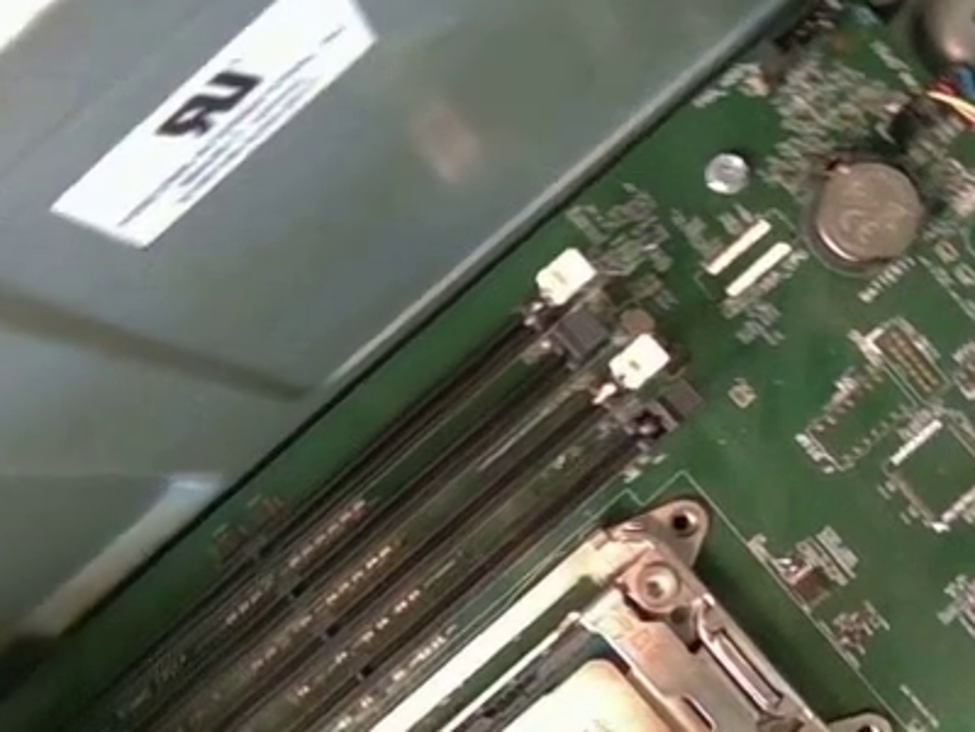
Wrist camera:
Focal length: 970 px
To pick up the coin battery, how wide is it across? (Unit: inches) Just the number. 0.9
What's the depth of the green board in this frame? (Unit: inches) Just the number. 7.5
